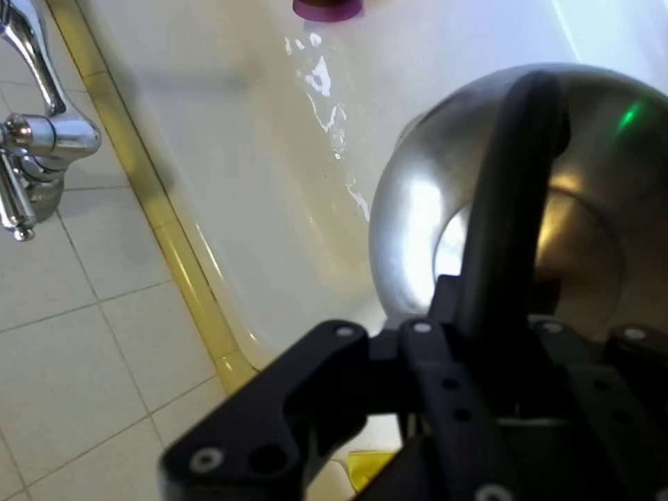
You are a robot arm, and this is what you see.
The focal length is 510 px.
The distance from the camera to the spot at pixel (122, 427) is 0.439 metres.
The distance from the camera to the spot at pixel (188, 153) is 0.586 metres.
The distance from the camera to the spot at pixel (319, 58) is 0.629 metres.
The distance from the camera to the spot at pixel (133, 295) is 0.503 metres.
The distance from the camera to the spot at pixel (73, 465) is 0.396 metres.
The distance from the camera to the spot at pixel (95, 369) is 0.441 metres.
